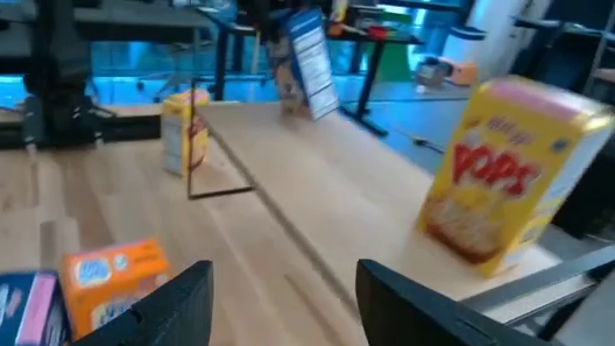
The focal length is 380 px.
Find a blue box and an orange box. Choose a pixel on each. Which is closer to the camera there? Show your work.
Blue box: at (20, 322), depth: about 22.3 cm
Orange box: at (111, 275), depth: about 26.6 cm
Compare the depths: 22.3 < 26.6
Closer: blue box
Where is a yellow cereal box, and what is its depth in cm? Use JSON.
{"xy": [535, 129], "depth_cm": 23.1}
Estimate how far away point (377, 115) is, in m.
3.473
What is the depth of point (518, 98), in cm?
23.9
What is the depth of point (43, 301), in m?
0.240
